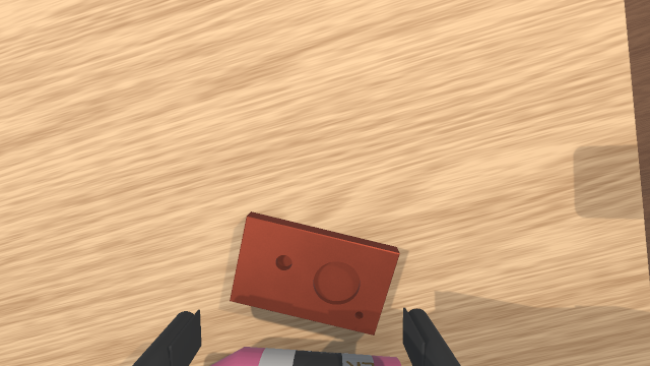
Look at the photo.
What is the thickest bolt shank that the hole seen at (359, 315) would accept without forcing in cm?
around 0.5 cm

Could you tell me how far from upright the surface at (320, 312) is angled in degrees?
around 90 deg

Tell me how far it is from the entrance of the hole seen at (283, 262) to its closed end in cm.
around 0.5 cm

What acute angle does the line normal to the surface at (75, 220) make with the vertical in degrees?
around 0 deg

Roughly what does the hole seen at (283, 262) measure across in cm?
around 0.9 cm

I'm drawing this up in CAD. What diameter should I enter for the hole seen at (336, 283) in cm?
around 2.7 cm

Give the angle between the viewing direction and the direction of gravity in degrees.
around 12 deg

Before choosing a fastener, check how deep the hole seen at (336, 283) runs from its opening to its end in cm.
around 0.4 cm

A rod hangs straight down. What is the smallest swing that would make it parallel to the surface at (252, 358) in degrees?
around 5 deg

